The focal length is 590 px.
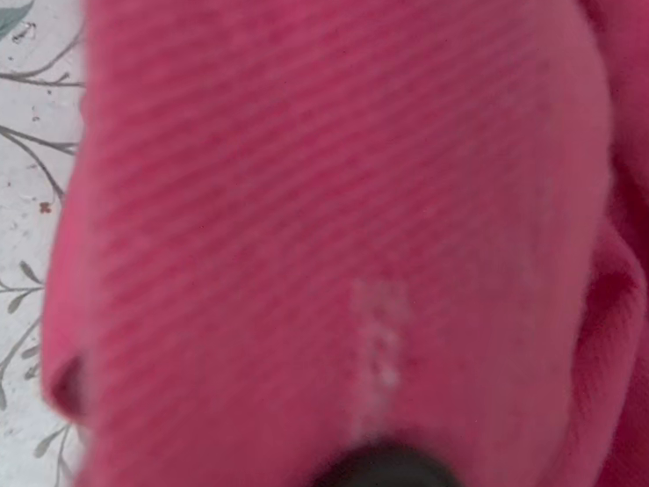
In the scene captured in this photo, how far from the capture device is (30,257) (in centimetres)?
19.2

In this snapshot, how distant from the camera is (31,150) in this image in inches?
7.72

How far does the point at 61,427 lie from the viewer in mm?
187

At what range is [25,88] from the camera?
0.198 m

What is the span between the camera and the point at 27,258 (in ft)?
0.629
